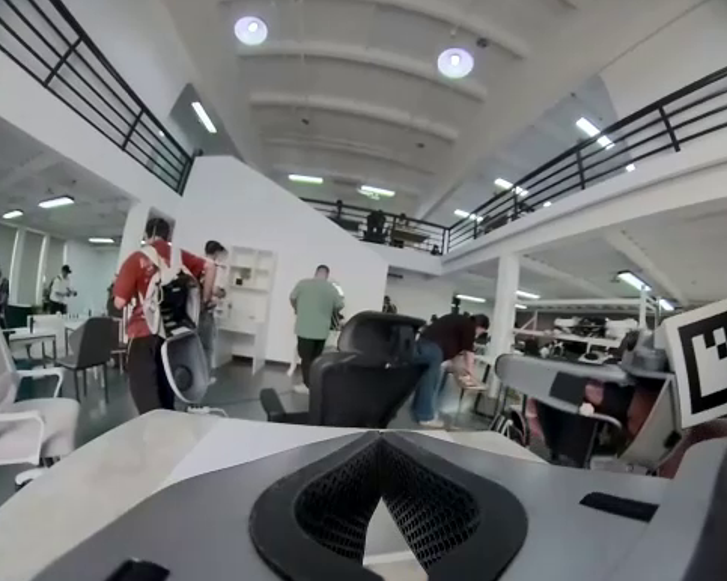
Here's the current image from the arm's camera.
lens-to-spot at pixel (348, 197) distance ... 9.0 metres
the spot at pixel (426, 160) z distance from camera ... 6.7 metres
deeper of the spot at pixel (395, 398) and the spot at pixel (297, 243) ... the spot at pixel (297, 243)
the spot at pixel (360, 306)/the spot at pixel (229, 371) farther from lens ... the spot at pixel (360, 306)
